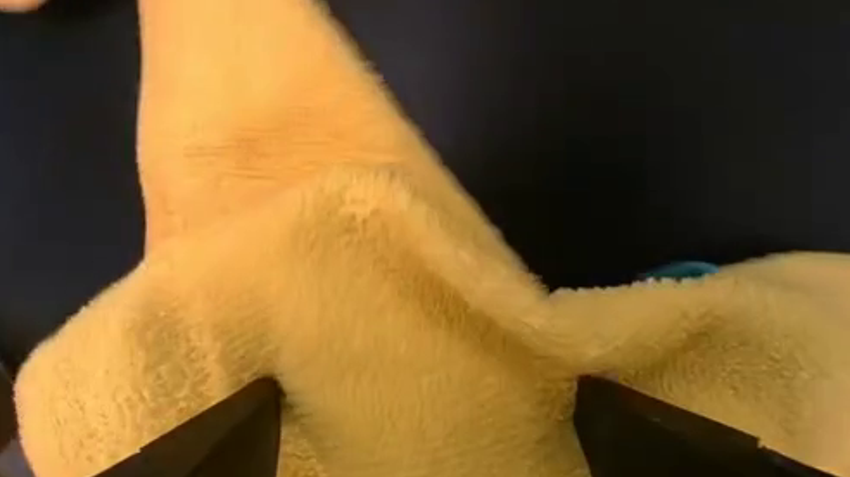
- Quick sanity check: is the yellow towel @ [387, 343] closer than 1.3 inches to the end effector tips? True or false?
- True
